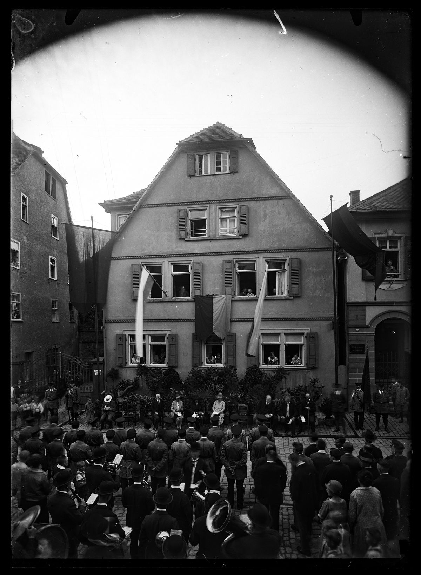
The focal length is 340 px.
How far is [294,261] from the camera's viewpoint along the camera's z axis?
13.0 meters

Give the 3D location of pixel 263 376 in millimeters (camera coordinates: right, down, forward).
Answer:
(1995, 3351, 12773)

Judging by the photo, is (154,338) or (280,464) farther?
(154,338)

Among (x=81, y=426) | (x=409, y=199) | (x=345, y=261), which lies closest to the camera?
(x=409, y=199)

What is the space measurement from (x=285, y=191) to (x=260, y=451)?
930cm

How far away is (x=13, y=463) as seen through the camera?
5.08m

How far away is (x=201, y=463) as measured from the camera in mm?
6773

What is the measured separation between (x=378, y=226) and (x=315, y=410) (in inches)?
257

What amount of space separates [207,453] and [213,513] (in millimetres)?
2395

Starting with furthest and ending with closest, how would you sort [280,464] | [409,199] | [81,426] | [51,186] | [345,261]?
[345,261], [81,426], [51,186], [280,464], [409,199]

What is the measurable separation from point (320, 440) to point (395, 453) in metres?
1.28

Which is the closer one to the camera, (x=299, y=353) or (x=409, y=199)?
(x=409, y=199)

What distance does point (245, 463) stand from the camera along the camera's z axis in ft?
22.6

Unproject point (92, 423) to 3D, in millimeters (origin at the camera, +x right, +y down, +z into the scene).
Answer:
(-3110, 3580, 8938)

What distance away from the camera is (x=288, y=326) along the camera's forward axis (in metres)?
13.2

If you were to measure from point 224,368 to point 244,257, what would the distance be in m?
4.25

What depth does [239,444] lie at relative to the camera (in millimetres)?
6945

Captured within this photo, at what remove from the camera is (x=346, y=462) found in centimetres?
601

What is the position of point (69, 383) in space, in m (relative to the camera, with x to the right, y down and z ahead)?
(-5.20, 3.55, 12.59)

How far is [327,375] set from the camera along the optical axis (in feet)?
43.4

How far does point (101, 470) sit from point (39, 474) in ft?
3.43

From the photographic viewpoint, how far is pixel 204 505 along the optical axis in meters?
5.53

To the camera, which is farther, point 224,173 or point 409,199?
point 224,173
